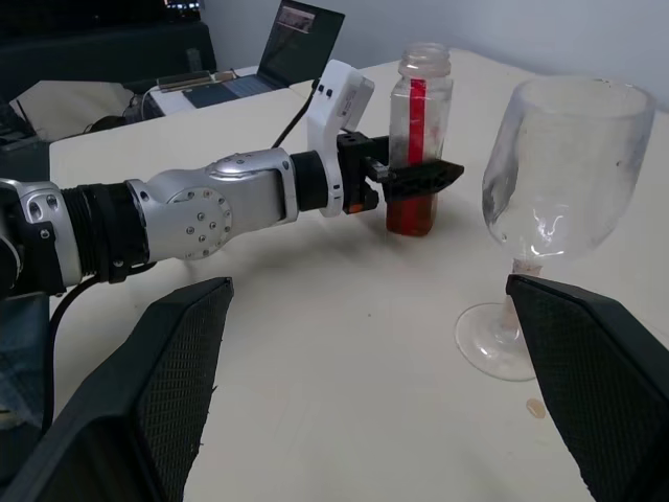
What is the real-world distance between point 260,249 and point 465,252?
0.189 m

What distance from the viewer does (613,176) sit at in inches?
7.03

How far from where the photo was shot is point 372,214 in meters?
0.423

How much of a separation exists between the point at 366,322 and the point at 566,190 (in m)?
0.174

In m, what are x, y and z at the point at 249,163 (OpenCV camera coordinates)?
(-0.057, -0.064, 0.302)

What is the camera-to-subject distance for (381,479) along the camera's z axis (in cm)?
22.9

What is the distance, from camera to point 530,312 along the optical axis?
0.093 meters

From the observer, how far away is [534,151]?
0.184m

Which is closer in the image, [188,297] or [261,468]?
[188,297]

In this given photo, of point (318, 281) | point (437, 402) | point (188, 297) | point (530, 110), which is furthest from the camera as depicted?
point (318, 281)

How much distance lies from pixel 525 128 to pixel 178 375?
0.179 m

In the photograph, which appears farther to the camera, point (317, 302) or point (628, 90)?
point (317, 302)

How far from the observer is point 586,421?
72 millimetres

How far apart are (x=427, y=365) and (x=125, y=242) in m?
0.215

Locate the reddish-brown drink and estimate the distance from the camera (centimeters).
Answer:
[413,215], 37.6 centimeters

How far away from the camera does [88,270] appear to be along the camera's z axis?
0.257 meters

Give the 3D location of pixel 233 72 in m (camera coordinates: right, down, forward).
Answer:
(-0.243, -0.464, 1.066)

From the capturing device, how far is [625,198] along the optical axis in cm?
19.0
